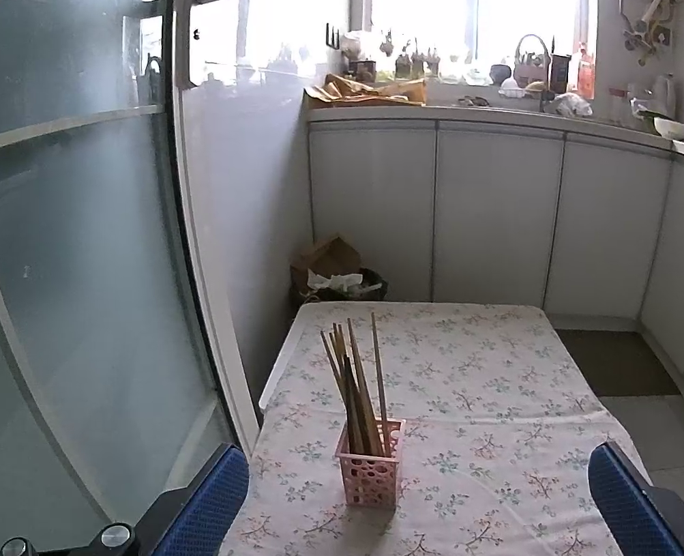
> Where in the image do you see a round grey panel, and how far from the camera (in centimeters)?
No round grey panel in this image.
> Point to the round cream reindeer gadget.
Can't see any round cream reindeer gadget.
> What is the depth separation between pixel (540, 488) and pixel (346, 124), the farther of the two?
77.8 centimetres.
